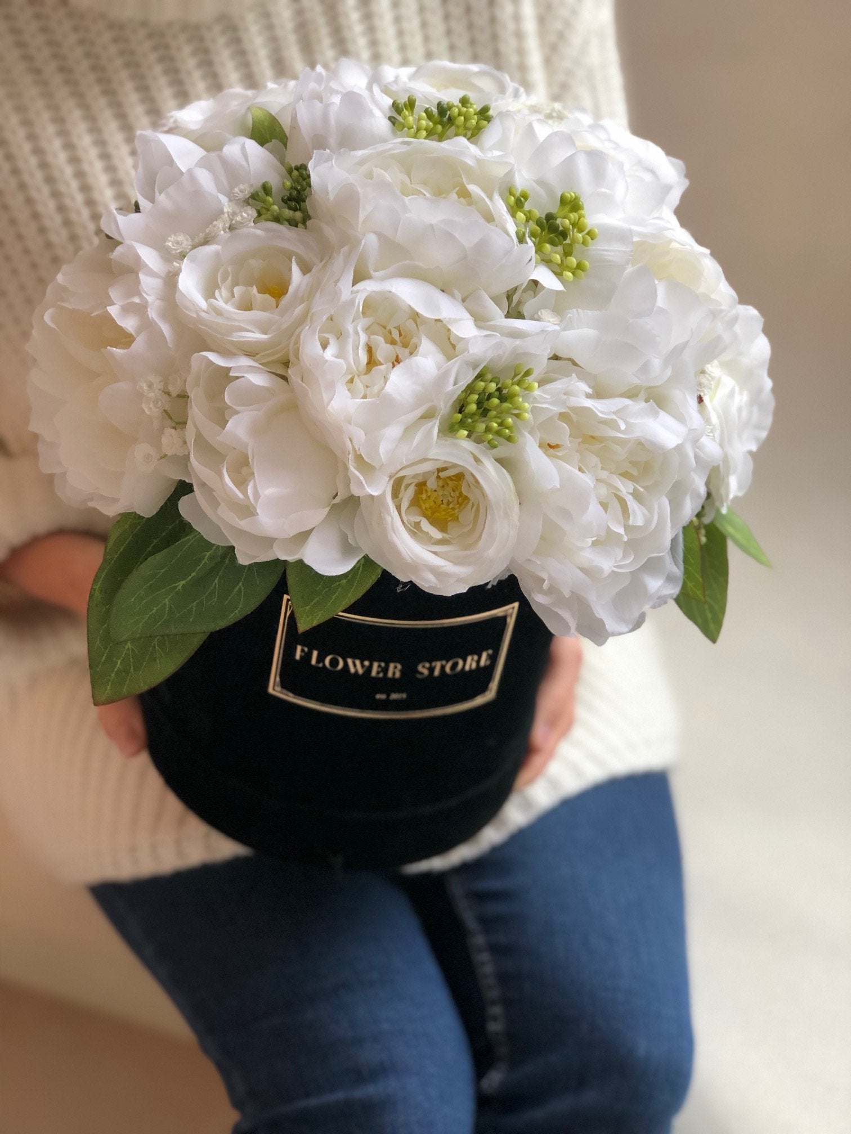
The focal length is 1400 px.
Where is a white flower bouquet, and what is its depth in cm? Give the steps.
Pixel: (398, 367)
Opposite edges: (30, 383), (767, 355)
Apparent span = √((767 - 30)² + (383 - 355)²) = 738 px
Physical span ≈ 27.5 cm
Depth = focal length × physical span / apparent span = 1400 × 27.5 / 738 = 52.2 cm
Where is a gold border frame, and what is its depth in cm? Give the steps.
Pixel: (397, 621)
Opposite edges: (270, 676), (506, 653)
Apparent span = √((506 - 270)² + (676 - 653)²) = 237 px
Physical span ≈ 10.9 cm
Depth = focal length × physical span / apparent span = 1400 × 10.9 / 237 = 64.4 cm
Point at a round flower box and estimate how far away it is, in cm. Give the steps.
Pixel: (357, 723)
Opposite edges: (156, 763), (537, 685)
Apparent span = √((537 - 156)² + (763 - 685)²) = 389 px
Physical span ≈ 18.6 cm
Depth = focal length × physical span / apparent span = 1400 × 18.6 / 389 = 66.9 cm
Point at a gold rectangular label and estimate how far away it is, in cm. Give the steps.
Pixel: (392, 664)
Opposite edges: (271, 670), (503, 659)
Apparent span = √((503 - 271)² + (670 - 659)²) = 232 px
Physical span ≈ 10.3 cm
Depth = focal length × physical span / apparent span = 1400 × 10.3 / 232 = 62.2 cm
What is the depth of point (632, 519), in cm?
52.4
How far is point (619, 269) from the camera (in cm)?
52.8
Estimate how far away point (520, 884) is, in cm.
87.7
